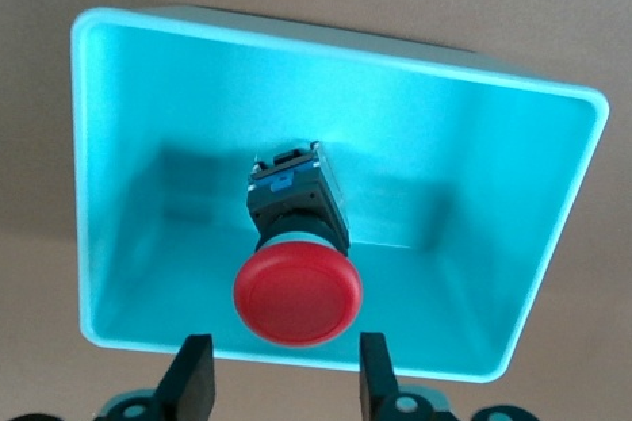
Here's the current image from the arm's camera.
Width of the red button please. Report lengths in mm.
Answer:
38 mm.
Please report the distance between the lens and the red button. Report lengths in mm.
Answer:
156 mm.
